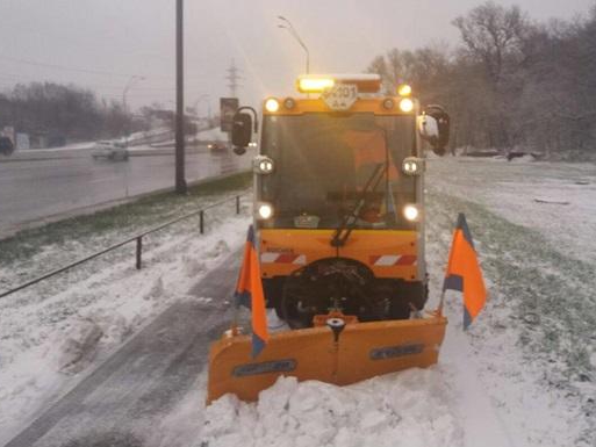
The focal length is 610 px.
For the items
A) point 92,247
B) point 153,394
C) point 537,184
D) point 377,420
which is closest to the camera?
point 377,420

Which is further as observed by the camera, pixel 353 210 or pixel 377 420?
pixel 353 210

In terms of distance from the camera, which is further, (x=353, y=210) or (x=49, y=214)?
(x=49, y=214)

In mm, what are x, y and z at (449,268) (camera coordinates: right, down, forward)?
(1377, 413, 5513)

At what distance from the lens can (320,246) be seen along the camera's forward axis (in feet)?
19.2

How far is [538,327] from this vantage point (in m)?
7.00

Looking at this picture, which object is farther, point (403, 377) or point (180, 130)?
point (180, 130)

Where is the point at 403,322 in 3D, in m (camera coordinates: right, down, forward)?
(0.89, 0.83, 5.09)

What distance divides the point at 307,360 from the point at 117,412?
157 centimetres

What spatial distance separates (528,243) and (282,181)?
8.69 meters

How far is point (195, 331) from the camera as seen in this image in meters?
6.97

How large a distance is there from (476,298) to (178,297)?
4510 mm

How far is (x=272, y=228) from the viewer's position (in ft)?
19.9

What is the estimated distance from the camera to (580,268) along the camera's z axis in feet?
34.6

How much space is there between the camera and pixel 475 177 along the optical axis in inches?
1542

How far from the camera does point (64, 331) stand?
22.1 feet

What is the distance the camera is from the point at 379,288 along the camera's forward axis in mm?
5921

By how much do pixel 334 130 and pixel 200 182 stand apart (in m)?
22.1

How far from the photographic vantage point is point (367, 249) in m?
5.83

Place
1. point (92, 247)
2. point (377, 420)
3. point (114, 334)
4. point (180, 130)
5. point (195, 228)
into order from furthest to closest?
point (180, 130)
point (195, 228)
point (92, 247)
point (114, 334)
point (377, 420)

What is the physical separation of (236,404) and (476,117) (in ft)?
250

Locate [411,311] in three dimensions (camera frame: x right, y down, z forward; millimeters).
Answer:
(1250, 969, 6651)

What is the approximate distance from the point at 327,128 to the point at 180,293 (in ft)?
12.1
